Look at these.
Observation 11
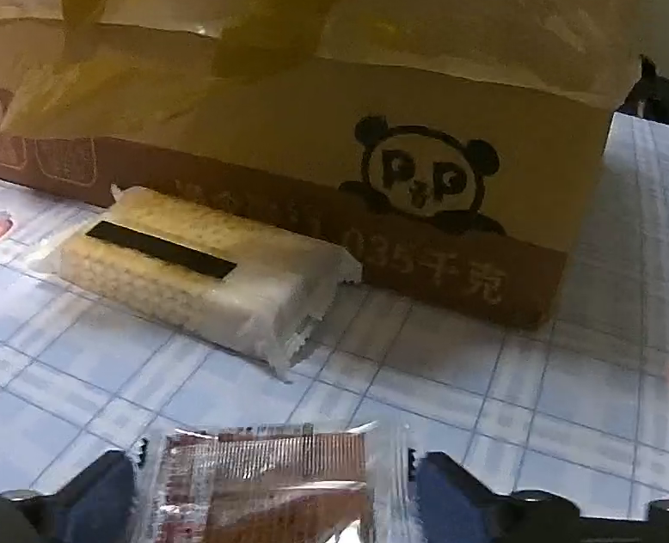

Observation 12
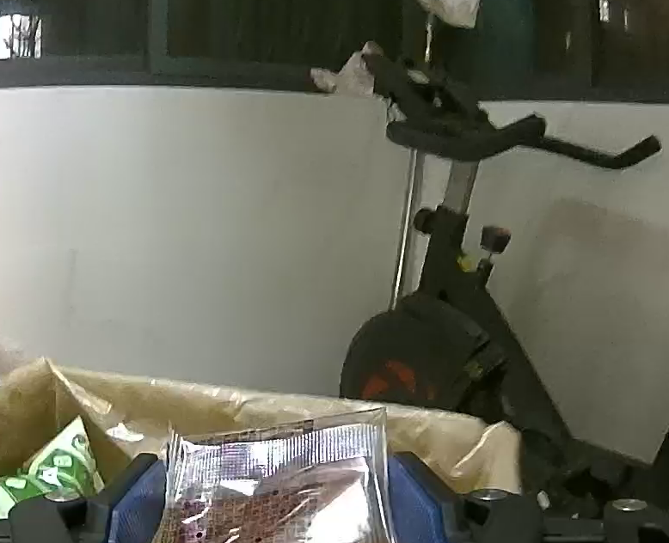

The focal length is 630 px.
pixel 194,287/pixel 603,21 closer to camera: pixel 194,287
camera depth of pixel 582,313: 135.9 cm
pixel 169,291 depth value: 132.9 cm
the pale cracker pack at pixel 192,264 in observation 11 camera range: 20.8 cm
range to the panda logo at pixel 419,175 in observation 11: 20.7 cm
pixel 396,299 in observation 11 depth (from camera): 23.3 cm
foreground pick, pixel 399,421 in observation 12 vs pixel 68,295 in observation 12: pixel 399,421 in observation 12
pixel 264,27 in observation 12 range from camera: 165.7 cm
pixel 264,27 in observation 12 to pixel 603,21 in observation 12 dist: 95.6 cm
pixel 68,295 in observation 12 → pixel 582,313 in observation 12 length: 108.5 cm
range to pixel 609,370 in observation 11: 21.0 cm
